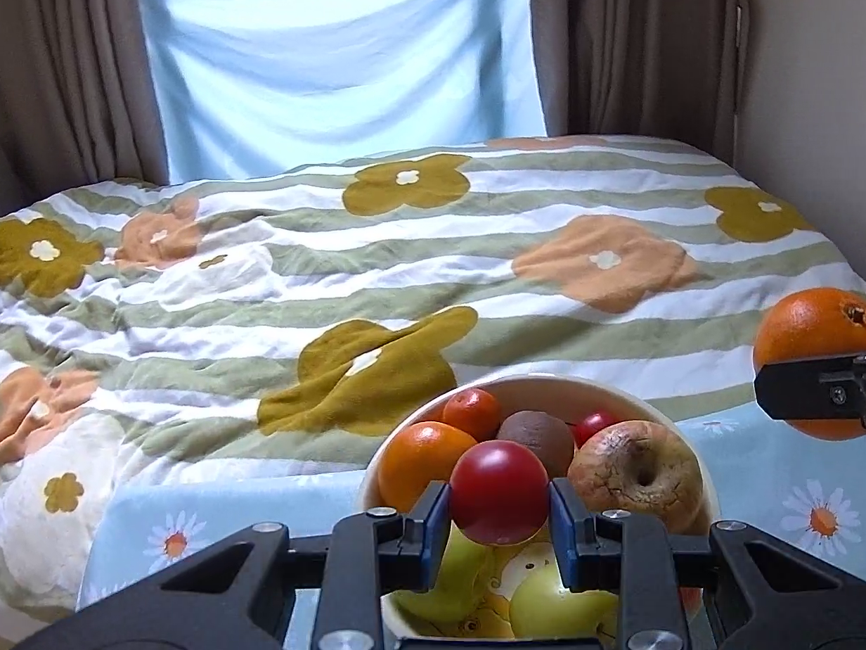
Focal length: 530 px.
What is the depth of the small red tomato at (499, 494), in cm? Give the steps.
Real span ≈ 3.0 cm
Endpoints: (499, 440), (499, 545)
Apparent span = 545 - 440 = 105 px
Distance = focal length · real span / apparent span = 530 · 3.0 / 105 = 15.1 cm
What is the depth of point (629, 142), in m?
1.208
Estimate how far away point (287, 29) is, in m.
1.130
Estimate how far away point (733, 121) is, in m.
1.242
